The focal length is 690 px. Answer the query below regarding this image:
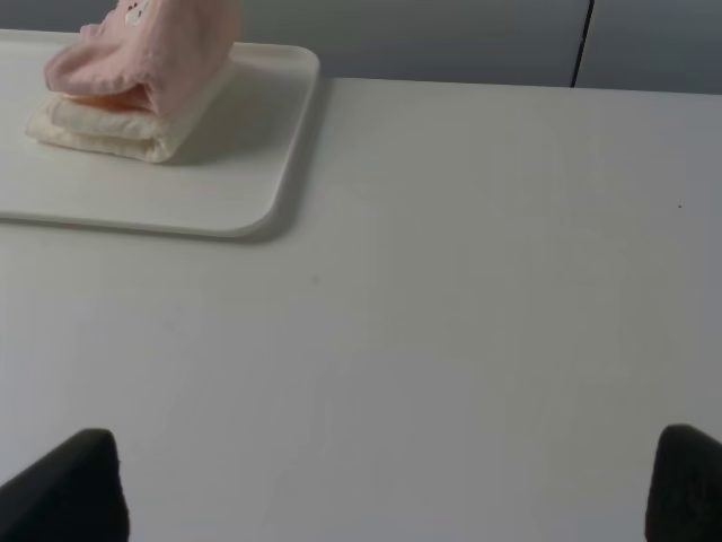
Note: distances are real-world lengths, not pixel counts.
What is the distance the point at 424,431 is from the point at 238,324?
142mm

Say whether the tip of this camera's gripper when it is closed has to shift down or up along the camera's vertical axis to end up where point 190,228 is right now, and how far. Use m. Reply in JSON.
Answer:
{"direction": "up", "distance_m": 0.064}

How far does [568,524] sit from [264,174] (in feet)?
1.122

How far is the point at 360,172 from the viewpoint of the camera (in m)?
0.552

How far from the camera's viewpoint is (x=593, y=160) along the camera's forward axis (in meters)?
0.558

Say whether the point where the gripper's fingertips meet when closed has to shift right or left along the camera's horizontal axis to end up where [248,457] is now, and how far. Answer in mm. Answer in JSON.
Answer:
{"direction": "left", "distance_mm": 68}

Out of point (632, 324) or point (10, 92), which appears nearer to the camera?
point (632, 324)

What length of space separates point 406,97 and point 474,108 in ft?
0.201

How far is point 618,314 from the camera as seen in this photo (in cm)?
46.2

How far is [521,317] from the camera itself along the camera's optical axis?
46.0cm

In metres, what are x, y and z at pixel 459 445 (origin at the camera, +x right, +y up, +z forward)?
(0.056, -0.100, 0.402)

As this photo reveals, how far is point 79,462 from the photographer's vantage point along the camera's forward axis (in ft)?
0.364

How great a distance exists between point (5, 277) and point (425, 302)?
293 mm

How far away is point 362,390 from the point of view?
1.396ft

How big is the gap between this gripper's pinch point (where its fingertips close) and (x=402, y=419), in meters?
0.299

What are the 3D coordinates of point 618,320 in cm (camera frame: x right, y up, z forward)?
(17.0, -3.1, 46.0)

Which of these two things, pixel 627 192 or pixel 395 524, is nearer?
pixel 395 524

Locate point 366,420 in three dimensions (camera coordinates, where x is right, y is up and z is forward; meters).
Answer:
(0.002, -0.088, 0.412)

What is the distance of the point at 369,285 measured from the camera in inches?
18.83

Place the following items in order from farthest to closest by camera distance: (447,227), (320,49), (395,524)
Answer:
(320,49), (447,227), (395,524)

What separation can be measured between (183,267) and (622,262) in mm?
311

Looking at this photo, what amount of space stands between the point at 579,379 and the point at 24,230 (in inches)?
15.93

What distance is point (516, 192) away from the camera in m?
0.536

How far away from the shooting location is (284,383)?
0.428m

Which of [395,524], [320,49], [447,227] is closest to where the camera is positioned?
[395,524]

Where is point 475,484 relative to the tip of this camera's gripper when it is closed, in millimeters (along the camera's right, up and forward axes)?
(60, -88, 267)
